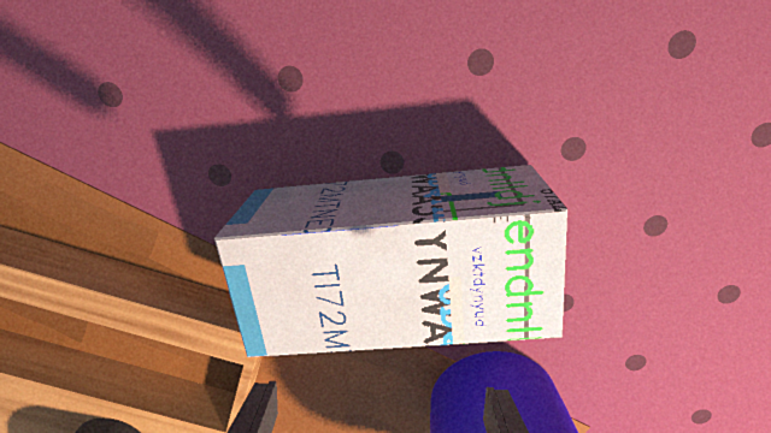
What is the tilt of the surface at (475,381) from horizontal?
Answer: 87°
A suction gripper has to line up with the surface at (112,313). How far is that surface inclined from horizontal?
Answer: 0°
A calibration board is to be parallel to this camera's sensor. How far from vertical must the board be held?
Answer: 67°
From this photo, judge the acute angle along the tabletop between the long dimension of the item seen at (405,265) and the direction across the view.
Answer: 6°
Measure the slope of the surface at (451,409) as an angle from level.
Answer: 87°
